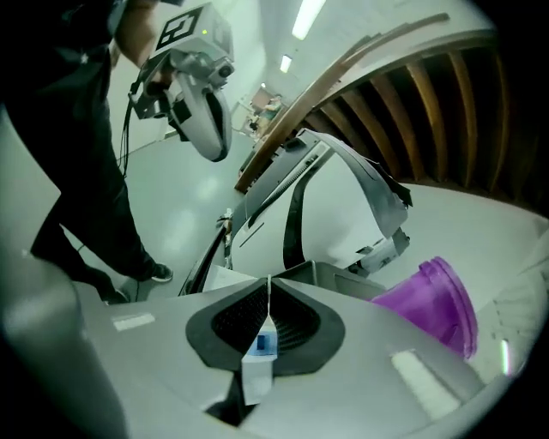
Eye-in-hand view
> I'd like the distance from the camera to the spot at <202, 185>.
[A] 1.324 metres
[B] 1.945 metres
A
> How far from the spot at <245, 182> is the spot at <377, 209>?
[A] 2.916 metres
[B] 1.480 metres
B
> distance the spot at <216, 118> and the spot at <202, 185>
[A] 1.393 metres
[B] 0.696 metres
A
> Work out whether the spot at <216, 118> or the spot at <377, 209> is the more distant one.
[A] the spot at <377, 209>
[B] the spot at <216, 118>
A
> What depth would a depth sensor at the camera report for the spot at <370, 182>?
[A] 0.335 metres
[B] 0.517 metres
A
> the spot at <190, 230> further than 0.7 metres from cam
[A] No
[B] Yes
B
> distance from camera to the spot at <275, 137>?
[A] 0.629 metres
[B] 0.323 metres
[C] 0.166 metres
[D] 1.224 metres
D
